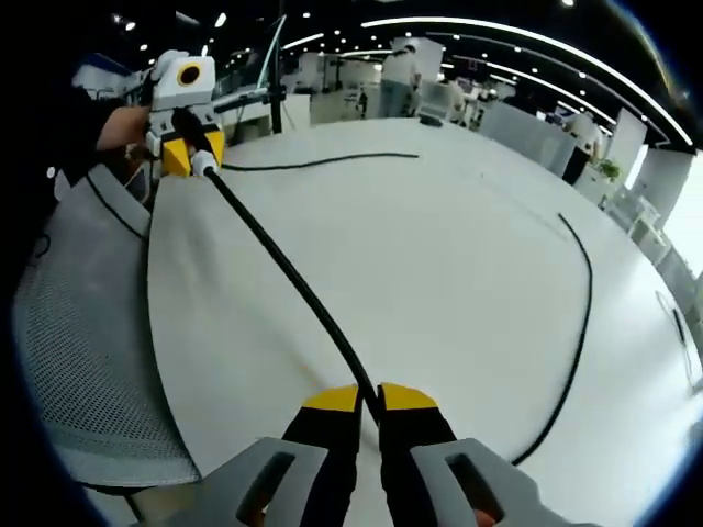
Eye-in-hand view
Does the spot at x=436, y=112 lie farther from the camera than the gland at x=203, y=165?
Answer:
Yep
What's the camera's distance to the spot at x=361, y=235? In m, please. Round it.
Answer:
Approx. 0.27 m
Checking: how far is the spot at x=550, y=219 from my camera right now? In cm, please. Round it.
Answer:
Approx. 37 cm
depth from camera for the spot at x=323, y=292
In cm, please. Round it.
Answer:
Approx. 21 cm
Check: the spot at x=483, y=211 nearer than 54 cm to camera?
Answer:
Yep
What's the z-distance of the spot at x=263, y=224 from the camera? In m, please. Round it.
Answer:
Approx. 0.27 m
